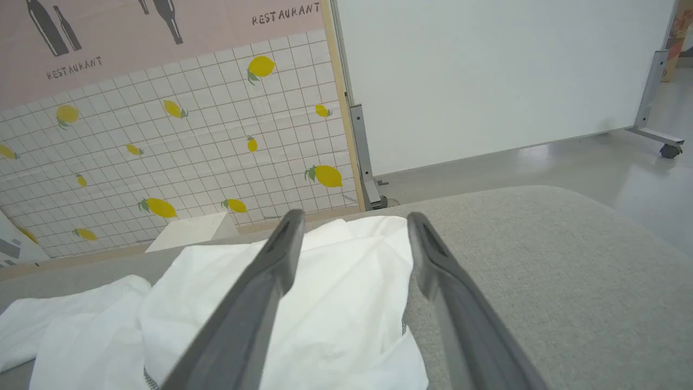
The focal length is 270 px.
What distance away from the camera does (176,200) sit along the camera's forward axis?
2.955 ft

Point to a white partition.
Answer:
(486, 71)

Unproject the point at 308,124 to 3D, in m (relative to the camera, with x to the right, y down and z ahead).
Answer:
(-0.112, -0.206, 0.791)

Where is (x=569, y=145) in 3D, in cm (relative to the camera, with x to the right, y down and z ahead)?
(96.0, -20.9, 112.5)

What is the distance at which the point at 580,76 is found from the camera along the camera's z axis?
3.052 feet

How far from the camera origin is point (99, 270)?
1.269 feet

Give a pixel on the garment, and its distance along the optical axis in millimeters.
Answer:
(335, 303), 222 millimeters

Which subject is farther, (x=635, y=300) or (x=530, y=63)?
(x=530, y=63)

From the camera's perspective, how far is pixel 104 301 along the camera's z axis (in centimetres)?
30.4

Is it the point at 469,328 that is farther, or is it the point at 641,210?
the point at 641,210

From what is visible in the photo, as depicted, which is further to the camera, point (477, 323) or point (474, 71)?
point (474, 71)

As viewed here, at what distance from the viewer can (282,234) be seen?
0.309 ft

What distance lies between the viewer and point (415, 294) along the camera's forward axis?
0.257 meters

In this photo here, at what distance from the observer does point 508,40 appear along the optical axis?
2.853ft

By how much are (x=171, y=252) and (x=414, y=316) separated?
36.8 centimetres

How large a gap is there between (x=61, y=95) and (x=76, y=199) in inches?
14.20

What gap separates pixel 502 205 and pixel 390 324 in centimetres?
25.7

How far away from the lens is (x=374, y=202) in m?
0.925

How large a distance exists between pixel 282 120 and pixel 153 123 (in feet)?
1.236
